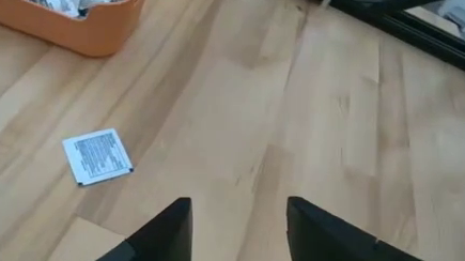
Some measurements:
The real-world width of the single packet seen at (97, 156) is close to 5.0 cm.
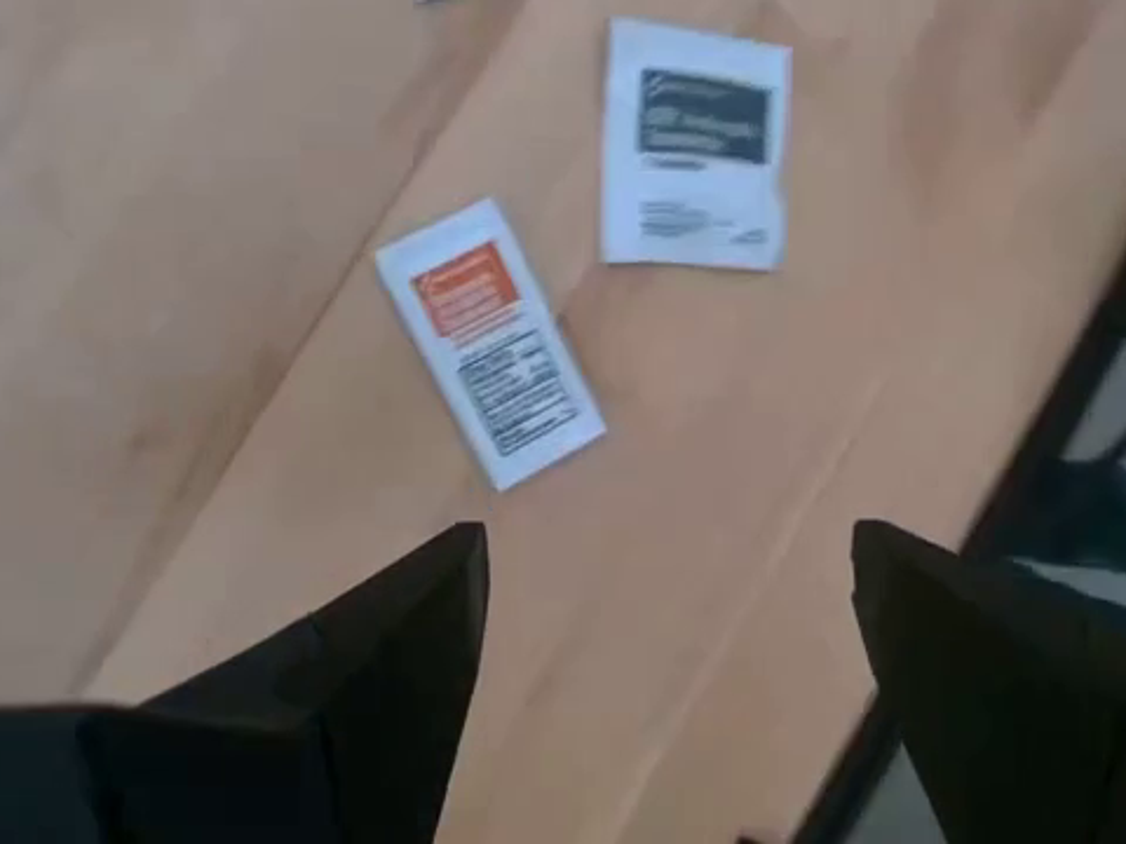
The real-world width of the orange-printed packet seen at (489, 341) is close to 3.2 cm.
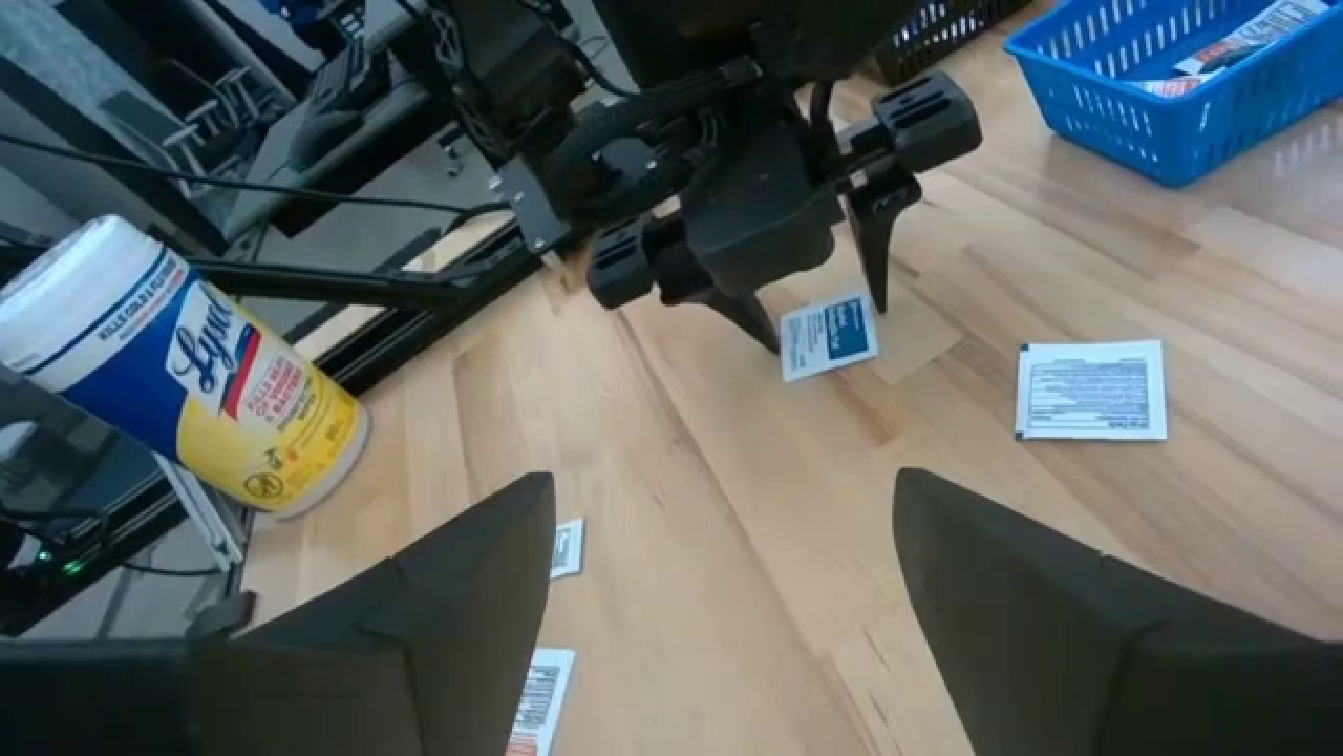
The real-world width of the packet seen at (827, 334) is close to 4.9 cm.
